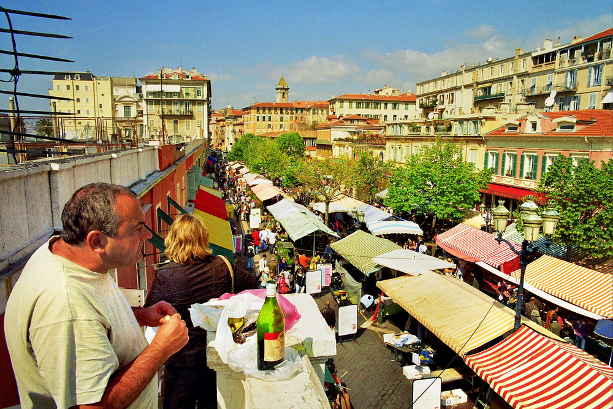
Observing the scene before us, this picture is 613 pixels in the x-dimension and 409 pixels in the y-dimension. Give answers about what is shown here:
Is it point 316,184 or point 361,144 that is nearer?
point 316,184

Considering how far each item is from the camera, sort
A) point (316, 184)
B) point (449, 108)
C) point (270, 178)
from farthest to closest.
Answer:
point (449, 108)
point (270, 178)
point (316, 184)

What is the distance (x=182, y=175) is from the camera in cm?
1683

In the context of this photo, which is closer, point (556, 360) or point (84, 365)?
point (84, 365)

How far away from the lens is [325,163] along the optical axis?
91.8 feet

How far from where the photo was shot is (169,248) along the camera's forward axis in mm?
3180

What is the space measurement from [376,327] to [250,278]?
9582mm

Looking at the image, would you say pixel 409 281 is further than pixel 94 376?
Yes

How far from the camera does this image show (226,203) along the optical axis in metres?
30.7

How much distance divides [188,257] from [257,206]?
1005 inches

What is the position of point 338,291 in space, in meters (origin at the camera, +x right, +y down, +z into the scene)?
(1.01, 2.74, 13.02)

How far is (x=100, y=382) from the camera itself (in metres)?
1.44

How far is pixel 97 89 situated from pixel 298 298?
66.6m

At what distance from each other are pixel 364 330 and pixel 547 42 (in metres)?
45.6

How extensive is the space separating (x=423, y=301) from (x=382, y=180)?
77.0ft

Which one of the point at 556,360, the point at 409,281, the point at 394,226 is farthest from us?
the point at 394,226

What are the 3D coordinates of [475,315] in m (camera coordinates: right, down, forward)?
(3.59, 2.36, 8.80)

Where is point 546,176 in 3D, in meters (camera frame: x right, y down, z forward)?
(8.81, -1.01, 15.20)

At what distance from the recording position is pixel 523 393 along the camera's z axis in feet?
21.0

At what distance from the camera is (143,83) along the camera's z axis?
246 ft

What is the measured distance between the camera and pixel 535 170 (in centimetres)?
2650

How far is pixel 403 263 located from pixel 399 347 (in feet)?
10.7

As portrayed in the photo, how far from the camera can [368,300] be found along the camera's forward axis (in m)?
13.1
